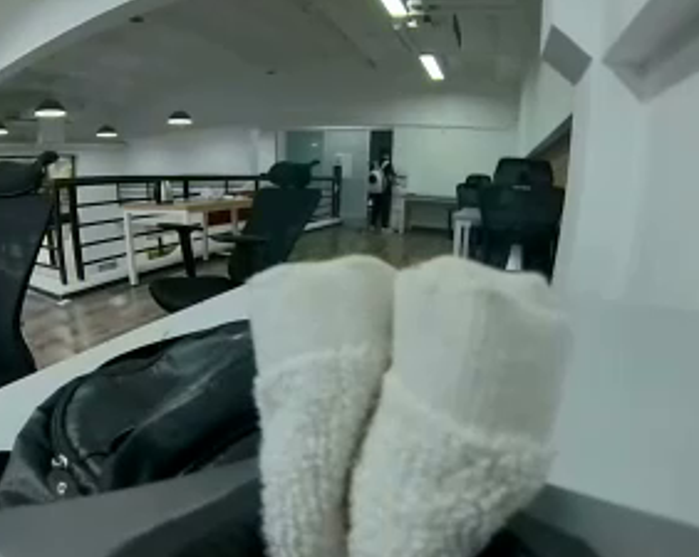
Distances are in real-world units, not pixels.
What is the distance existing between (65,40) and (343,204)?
3.893 metres

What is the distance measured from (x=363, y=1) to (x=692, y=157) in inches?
181.56

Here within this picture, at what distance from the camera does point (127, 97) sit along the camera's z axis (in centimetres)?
527.6

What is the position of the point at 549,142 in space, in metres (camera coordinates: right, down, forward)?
(1.589, -1.091, 2.664)

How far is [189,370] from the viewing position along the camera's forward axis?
30.6cm

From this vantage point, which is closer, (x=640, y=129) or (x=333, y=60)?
(x=640, y=129)

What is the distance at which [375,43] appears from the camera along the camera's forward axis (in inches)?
189.39

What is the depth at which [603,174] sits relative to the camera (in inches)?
45.09

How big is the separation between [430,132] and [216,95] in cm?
324.8

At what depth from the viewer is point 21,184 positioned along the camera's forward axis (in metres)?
1.023

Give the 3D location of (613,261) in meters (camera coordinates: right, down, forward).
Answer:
(0.952, -0.060, 1.177)

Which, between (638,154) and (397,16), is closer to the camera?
(638,154)

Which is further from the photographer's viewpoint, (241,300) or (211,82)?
(211,82)

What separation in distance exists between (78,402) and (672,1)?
1.275m

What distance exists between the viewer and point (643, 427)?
0.302 m

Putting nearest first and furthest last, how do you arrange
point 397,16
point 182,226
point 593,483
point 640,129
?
point 593,483 → point 640,129 → point 182,226 → point 397,16

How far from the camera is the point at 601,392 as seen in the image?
1.230 feet

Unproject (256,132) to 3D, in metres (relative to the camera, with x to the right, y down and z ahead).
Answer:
(-1.343, -2.091, 5.091)

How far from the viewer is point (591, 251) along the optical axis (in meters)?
1.210

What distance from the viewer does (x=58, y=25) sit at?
218.0 cm

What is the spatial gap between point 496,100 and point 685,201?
4.996m

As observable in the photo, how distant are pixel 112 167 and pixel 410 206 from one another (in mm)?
5017

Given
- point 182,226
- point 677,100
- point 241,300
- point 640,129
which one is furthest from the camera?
point 182,226
